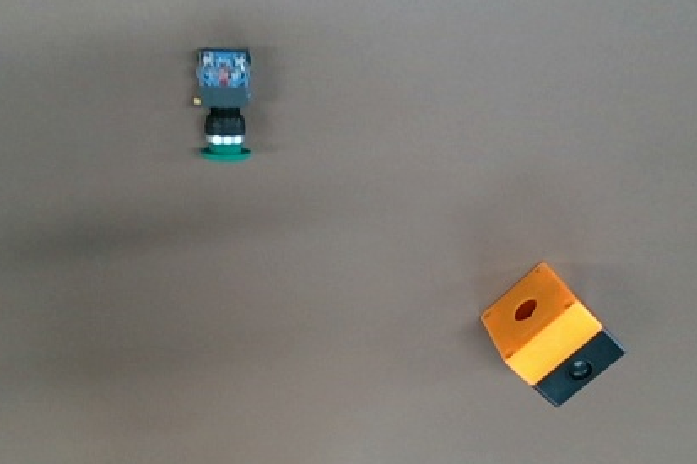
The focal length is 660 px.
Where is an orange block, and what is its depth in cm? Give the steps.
Position in the image: (537, 324)
Edge pixels: (502, 356), (572, 295)
Size in pixels = √((572 − 502)² + (356 − 295)²) = 93 px
Physical size ≈ 7.0 cm
Depth = focal length × physical size / size in pixels = 660 × 7.0 / 93 = 49.7 cm
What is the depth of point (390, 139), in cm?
49.7
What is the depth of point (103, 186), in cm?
50.2
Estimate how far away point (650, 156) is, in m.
0.511
